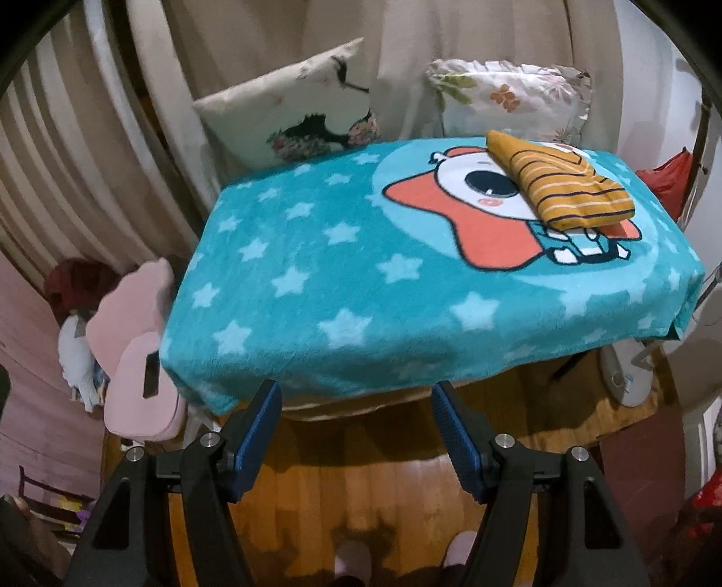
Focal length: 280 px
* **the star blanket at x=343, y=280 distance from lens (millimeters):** 364
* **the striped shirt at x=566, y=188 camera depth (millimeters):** 329
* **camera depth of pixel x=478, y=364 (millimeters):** 345
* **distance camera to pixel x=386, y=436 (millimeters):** 927
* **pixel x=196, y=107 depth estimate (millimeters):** 400
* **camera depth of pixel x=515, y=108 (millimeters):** 458
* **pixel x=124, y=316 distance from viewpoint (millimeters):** 807
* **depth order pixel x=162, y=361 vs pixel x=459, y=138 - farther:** pixel x=459, y=138
